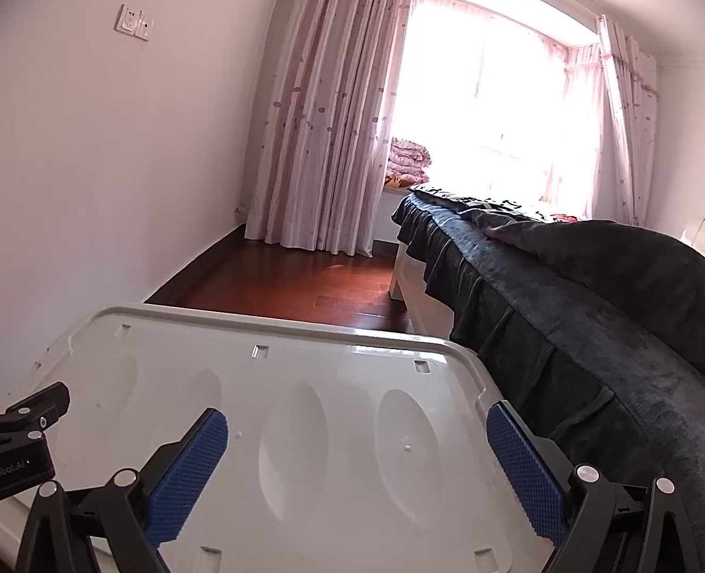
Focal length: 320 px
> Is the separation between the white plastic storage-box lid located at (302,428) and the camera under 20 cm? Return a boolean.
false
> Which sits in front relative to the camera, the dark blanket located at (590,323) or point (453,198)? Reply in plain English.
The nearer to the camera, of the dark blanket located at (590,323) and point (453,198), is the dark blanket located at (590,323).
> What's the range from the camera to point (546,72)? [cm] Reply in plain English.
The distance from the camera to point (546,72) is 207.7 cm.
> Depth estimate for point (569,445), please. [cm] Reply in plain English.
The distance between the lens and point (569,445) is 24.4 cm.
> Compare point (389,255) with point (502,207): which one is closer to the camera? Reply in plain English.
Between point (389,255) and point (502,207), the lens is nearest to point (502,207).
